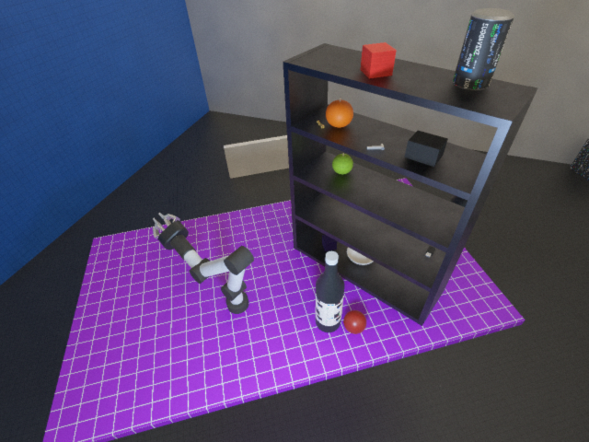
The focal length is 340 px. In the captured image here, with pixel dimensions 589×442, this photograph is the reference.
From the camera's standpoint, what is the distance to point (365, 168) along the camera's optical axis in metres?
1.00

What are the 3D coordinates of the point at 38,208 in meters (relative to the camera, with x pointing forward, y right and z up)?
(2.385, -1.812, 0.088)

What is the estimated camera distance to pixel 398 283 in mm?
1086

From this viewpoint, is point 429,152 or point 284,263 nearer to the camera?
point 429,152

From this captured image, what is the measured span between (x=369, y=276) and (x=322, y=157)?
0.42 meters

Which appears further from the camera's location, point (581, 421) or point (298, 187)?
point (581, 421)

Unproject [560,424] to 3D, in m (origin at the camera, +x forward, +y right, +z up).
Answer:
(1.556, 1.224, -0.940)

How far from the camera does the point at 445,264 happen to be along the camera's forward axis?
801 millimetres

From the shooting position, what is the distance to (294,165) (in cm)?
97.9

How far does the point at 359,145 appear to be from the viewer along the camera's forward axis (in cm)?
80.4

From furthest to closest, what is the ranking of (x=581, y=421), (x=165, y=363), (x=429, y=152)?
(x=581, y=421) > (x=165, y=363) > (x=429, y=152)

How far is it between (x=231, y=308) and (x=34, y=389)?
1510 mm

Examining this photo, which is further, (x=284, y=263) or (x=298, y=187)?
(x=284, y=263)

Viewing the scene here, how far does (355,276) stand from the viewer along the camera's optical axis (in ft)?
3.64

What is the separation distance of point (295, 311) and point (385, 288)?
293 millimetres

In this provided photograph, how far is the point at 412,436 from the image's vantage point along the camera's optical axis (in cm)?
154.6

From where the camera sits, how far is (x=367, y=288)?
107.5 cm

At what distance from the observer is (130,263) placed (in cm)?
120.7

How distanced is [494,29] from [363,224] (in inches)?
24.03

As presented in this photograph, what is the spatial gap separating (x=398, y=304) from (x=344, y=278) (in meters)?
0.19

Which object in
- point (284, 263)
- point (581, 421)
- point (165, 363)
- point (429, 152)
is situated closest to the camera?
point (429, 152)

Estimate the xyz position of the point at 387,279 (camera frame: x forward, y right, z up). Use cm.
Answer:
(109.8, 30.4, -19.0)

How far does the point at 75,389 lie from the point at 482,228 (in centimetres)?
254.7
